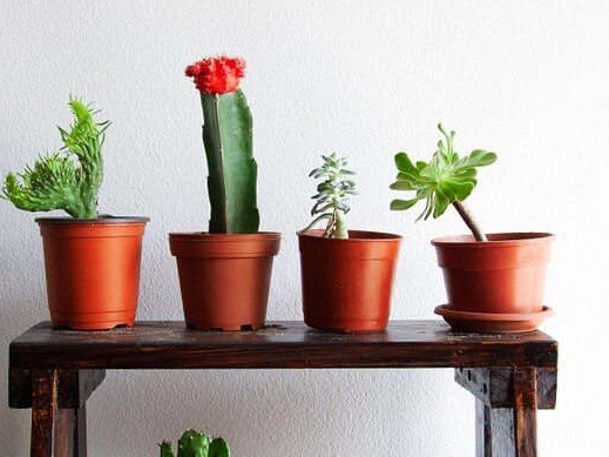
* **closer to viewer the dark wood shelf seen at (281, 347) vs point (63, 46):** the dark wood shelf seen at (281, 347)
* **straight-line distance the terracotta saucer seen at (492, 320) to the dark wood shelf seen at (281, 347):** 14.6 centimeters
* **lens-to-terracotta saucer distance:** 88.0 centimeters
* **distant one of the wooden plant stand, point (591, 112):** point (591, 112)
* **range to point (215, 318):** 90.4 centimeters
